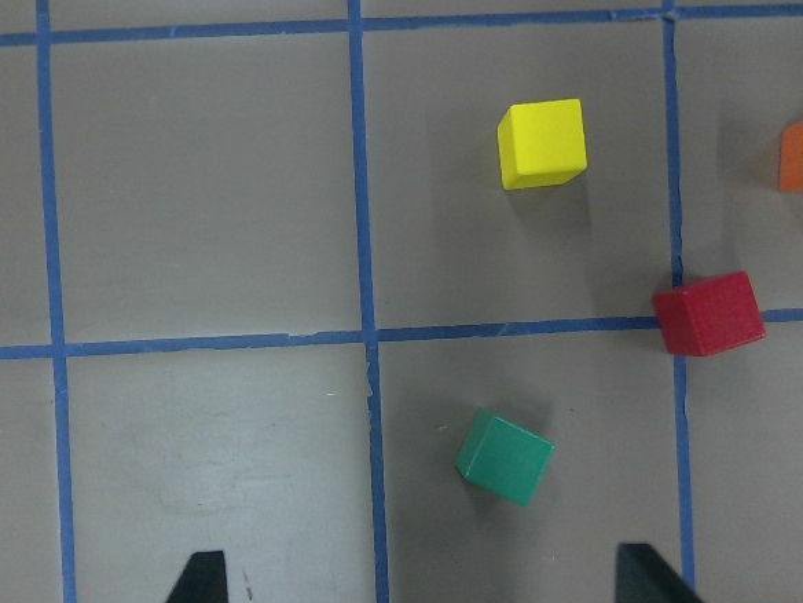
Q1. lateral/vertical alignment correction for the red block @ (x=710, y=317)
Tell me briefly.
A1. Shift it 226 millimetres right and 36 millimetres up.

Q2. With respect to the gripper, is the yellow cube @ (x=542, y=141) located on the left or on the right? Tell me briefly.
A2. The yellow cube @ (x=542, y=141)? right.

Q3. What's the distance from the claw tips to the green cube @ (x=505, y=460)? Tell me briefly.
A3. Something like 297 millimetres.

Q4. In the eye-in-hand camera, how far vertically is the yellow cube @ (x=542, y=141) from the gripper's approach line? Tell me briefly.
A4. Just 158 millimetres up.

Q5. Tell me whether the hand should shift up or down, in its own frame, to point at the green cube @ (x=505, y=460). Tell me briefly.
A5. It's down in the gripper's frame.

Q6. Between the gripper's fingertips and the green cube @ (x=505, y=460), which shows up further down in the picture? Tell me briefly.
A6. In the picture, the gripper's fingertips appear further down.

